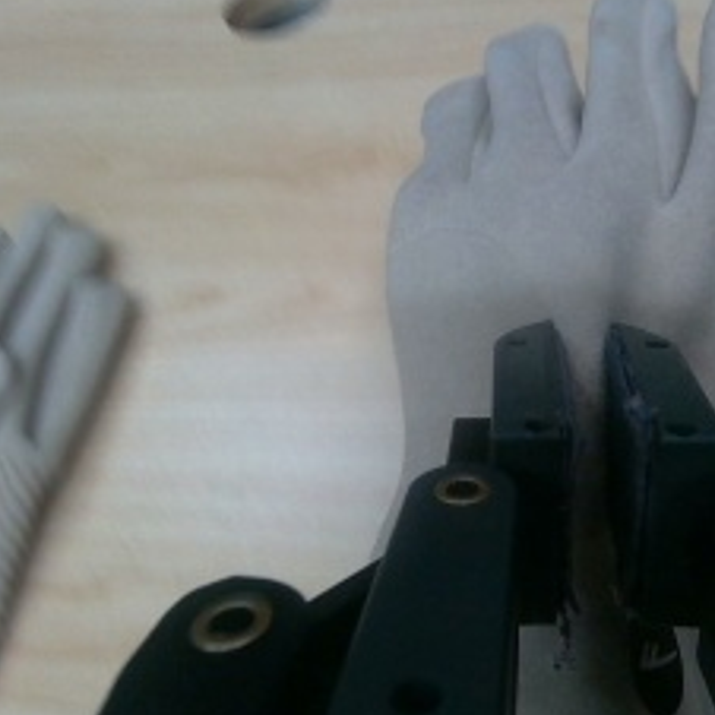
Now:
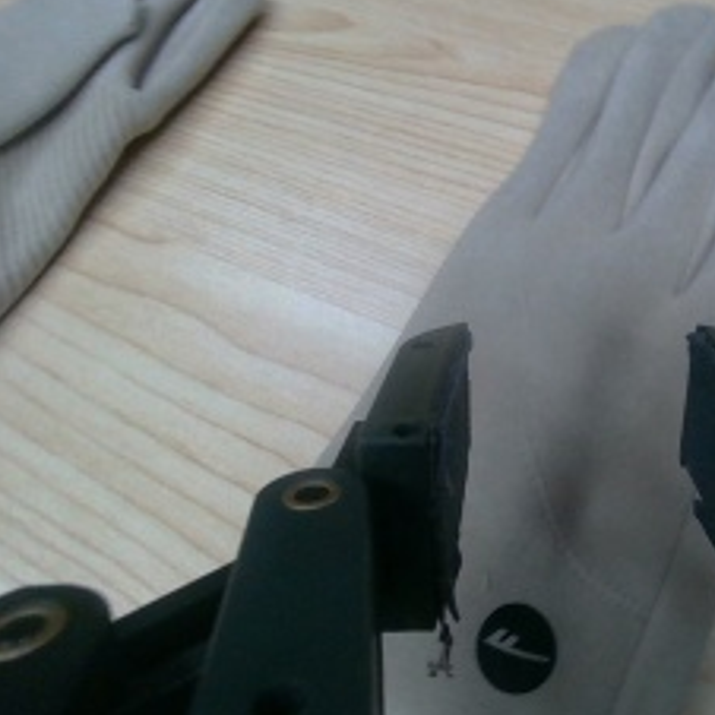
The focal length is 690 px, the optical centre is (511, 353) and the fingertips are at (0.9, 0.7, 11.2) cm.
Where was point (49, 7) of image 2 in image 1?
out of view
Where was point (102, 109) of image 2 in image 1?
[2, 476]
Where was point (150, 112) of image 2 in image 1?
[51, 457]
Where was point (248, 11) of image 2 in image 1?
[118, 313]
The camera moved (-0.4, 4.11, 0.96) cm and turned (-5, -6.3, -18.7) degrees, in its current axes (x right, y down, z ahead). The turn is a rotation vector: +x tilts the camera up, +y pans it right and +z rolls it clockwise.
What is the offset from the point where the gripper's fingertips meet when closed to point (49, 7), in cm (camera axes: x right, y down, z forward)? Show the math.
Match in image 1: out of view, so can't triangulate
Depth by eye ≈ 19.6 cm
Right of the camera ≈ -13.3 cm
Down from the camera ≈ -9.9 cm
From the fingertips = (right, down, depth) - fingertips = (-13.3, -9.9, 19.6) - (0.9, 0.7, 11.2) = (-14.2, -10.6, 8.4) cm
Would closing now pinch that exact spot? no
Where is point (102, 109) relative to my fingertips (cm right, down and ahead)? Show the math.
Match in image 1: (2, 476)
Lens distortion: small
Without the rotation = (2, 476) rotated by (5, 6.3, 18.7) degrees = (108, 264)
Parallax in y = 264 - 109 = 155 px
Pixels from centre = 264 - 353 = -89 px
Depth = (focal length · move down - pixels from centre · move ahead) / parallax = (690 · 4.11 - (-89) · 0.96) / 155 = (2835.9 - (-85.44)) / 155 = 2921.34 / 155 = 18.8 cm
Right of the camera ≈ -11.2 cm
Down from the camera ≈ -6.8 cm
From the fingertips = (right, down, depth) - fingertips = (-11.2, -6.8, 18.8) - (0.9, 0.7, 11.2) = (-12.1, -7.5, 7.6) cm
Would closing now pinch that exact spot? no
